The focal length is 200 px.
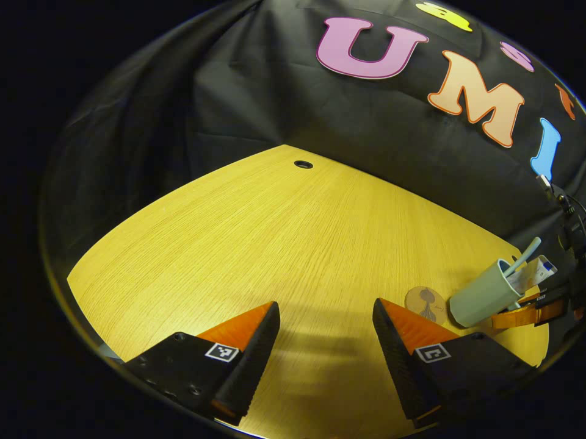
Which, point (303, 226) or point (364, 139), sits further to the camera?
point (364, 139)

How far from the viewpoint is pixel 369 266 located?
236mm

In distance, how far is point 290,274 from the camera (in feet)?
0.678

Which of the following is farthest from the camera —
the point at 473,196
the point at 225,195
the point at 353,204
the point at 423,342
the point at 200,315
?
the point at 473,196

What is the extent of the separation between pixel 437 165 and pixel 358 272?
514 mm

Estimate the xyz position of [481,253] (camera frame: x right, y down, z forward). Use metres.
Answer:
(0.469, 0.100, 0.316)

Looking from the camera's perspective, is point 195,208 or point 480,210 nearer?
point 195,208

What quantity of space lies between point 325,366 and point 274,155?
53.1 centimetres

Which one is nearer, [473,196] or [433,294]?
[433,294]

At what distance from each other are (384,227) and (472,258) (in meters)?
0.249

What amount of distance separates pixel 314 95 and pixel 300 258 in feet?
1.828

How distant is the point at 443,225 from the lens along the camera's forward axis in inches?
15.54

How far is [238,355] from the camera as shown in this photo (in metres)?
0.066

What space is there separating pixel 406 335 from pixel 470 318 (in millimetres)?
186

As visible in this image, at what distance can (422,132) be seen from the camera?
433mm

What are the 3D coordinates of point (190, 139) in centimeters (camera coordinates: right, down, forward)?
(-40.9, -34.0, 61.7)

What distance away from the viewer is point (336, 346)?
0.142 meters

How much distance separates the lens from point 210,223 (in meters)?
0.247

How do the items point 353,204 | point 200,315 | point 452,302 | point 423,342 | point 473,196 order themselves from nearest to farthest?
1. point 423,342
2. point 200,315
3. point 452,302
4. point 353,204
5. point 473,196

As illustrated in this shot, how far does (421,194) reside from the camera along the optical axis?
0.544 m

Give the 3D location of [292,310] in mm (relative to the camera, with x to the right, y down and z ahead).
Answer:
(-4, 99, 170)

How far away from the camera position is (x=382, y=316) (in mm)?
105

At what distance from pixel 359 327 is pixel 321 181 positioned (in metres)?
0.351
